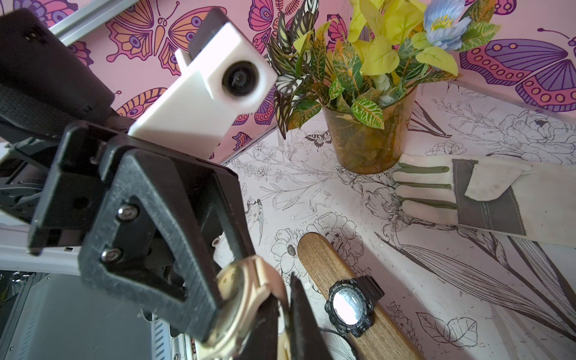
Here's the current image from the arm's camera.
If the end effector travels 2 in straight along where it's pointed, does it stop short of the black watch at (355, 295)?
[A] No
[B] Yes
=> B
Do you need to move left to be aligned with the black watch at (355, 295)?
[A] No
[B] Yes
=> A
